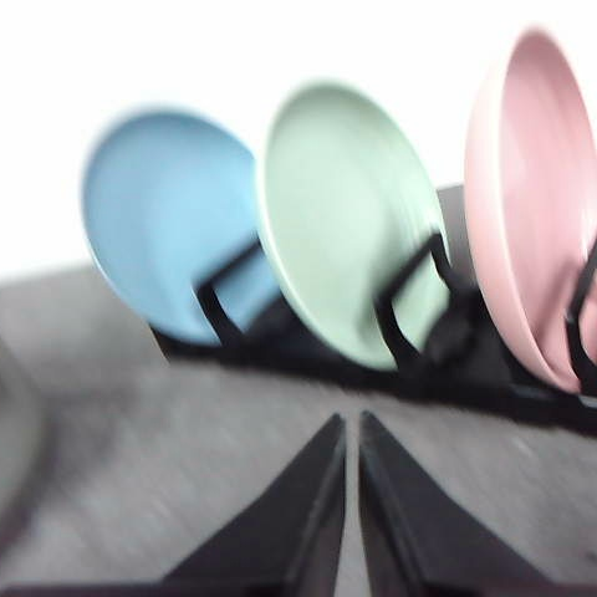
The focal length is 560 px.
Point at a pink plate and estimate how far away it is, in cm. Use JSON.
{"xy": [534, 198], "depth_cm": 35.7}
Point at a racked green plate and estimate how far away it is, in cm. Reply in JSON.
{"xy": [347, 218], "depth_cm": 41.1}
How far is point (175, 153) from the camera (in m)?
0.493
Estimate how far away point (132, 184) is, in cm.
45.9
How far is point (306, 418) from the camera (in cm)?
38.5
